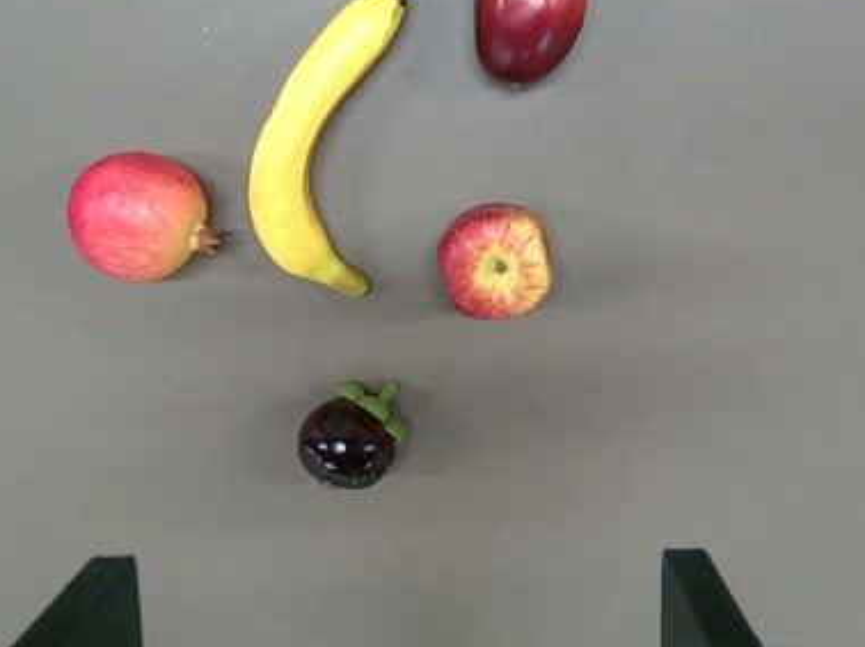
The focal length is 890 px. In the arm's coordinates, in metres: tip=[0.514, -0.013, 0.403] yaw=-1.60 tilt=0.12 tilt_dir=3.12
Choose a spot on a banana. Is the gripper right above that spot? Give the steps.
Banana: pixel (307, 149)
Spot straight below the gripper: (445, 205)
Gap right in the image ≈ -0.080 m
Gap up in the image ≈ 0.040 m
Image right, in the arm's axes = (cos(yaw), sin(yaw)) = (cos(-1.60), sin(-1.60)) = (-0.029, -1.000)
Image up, in the arm's axes = (-sin(yaw), cos(yaw)) = (1.000, -0.029)
Move = gap right · image right + gap up · image up = -0.080 · (-0.029, -1.000) + 0.040 · (1.000, -0.029) = (0.042, 0.079) m
New position = tip + move = (0.514, -0.013) + (0.042, 0.079) = (0.556, 0.066) m
Distance to move = √(0.042² + 0.079²) = 0.089 m
Lined up (within 0.02 m)? 0.089 ≥ 0.02, so no
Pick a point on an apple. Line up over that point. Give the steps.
Apple: pixel (497, 259)
Spot straight below the gripper: (445, 205)
Gap right in the image ≈ 0.031 m
Gap up in the image ≈ -0.023 m
Image right, in the arm's axes = (cos(yaw), sin(yaw)) = (cos(-1.60), sin(-1.60)) = (-0.029, -1.000)
Image up, in the arm's axes = (-sin(yaw), cos(yaw)) = (1.000, -0.029)
Move = gap right · image right + gap up · image up = 0.031 · (-0.029, -1.000) + (-0.023) · (1.000, -0.029) = (-0.024, -0.030) m
New position = tip + move = (0.514, -0.013) + (-0.024, -0.030) = (0.490, -0.043) m
Distance to move = √((-0.024)² + (-0.030)²) = 0.038 m
Lined up before moving (within 0.02 m)? 0.038 ≥ 0.02, so no
